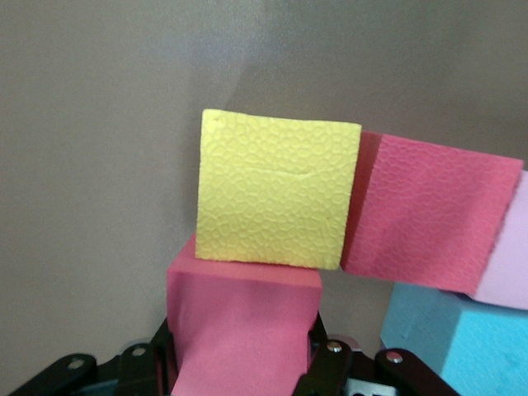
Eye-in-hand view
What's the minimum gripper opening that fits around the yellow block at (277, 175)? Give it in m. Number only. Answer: 0.057
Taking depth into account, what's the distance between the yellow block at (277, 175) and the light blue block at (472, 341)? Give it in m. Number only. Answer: 0.117
